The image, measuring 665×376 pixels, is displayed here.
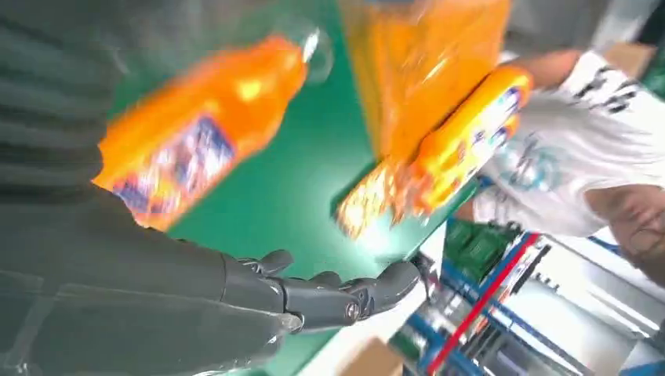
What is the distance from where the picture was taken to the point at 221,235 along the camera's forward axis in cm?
40.8

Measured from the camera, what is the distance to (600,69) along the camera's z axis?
0.85 metres

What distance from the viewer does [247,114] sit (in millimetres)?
262

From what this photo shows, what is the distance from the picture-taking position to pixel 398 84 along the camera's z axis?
1.621ft

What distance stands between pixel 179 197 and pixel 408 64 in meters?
0.37

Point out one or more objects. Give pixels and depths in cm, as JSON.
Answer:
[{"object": "bottle", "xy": [197, 133], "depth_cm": 24.1}]

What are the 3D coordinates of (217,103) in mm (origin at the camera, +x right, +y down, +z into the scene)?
(-82, -62, 240)

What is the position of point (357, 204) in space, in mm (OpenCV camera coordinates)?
(43, 25, 594)

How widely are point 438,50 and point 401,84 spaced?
0.272ft

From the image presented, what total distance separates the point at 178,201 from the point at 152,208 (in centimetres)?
1.9

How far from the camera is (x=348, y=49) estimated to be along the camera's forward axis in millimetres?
398

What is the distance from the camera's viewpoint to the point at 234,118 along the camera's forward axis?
256 mm

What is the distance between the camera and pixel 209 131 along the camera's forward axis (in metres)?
0.25

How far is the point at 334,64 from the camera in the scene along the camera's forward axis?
0.40m
